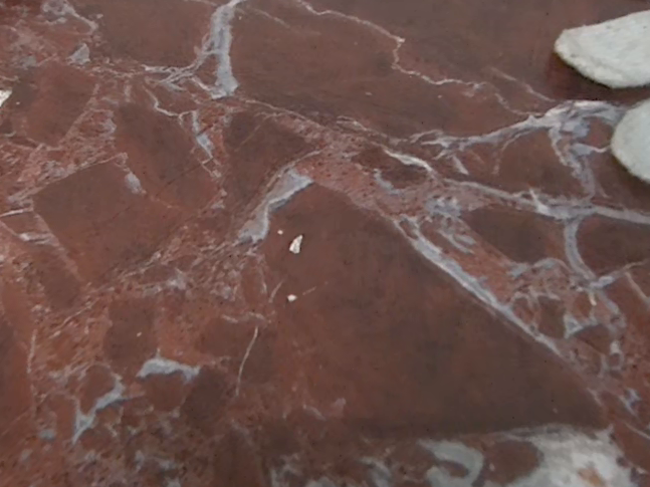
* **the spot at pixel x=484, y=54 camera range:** 25 centimetres
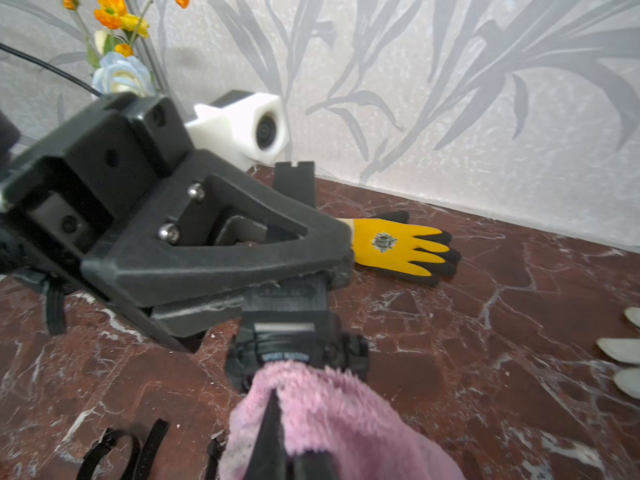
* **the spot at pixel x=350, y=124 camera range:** 59 centimetres
